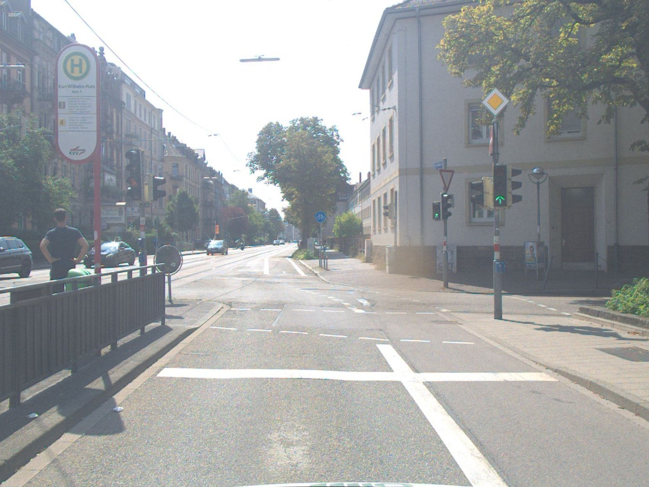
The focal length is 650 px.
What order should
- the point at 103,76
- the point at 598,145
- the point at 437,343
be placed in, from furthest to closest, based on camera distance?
the point at 598,145 > the point at 437,343 > the point at 103,76

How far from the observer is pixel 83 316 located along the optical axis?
23.5ft

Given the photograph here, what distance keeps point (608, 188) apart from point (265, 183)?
160ft

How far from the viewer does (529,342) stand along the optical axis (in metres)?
10.2

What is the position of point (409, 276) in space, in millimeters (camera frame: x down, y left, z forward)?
(1229, -3242, 25101)

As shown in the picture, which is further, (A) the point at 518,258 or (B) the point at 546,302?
(A) the point at 518,258

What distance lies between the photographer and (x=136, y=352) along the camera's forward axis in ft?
27.2

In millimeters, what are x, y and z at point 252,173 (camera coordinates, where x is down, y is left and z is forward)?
(-6567, 7093, 64488)

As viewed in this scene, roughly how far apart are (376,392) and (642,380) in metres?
2.85

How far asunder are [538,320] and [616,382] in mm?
6101

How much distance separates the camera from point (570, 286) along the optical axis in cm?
2019

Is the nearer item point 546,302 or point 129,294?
point 129,294

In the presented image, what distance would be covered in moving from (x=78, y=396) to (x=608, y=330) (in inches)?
349

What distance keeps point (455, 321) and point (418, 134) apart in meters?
14.9

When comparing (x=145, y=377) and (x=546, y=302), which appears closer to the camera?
(x=145, y=377)

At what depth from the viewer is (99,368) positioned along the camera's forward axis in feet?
23.6

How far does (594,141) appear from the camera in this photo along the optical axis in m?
24.2

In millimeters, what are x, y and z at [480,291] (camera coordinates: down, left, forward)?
(1423, -4914, 20565)

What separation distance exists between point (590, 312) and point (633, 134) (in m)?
13.1

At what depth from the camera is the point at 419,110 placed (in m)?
26.8

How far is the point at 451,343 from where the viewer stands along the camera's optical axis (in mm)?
10259

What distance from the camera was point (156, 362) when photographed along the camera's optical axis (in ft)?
26.9

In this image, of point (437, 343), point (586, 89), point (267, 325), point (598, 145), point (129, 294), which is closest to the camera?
point (129, 294)
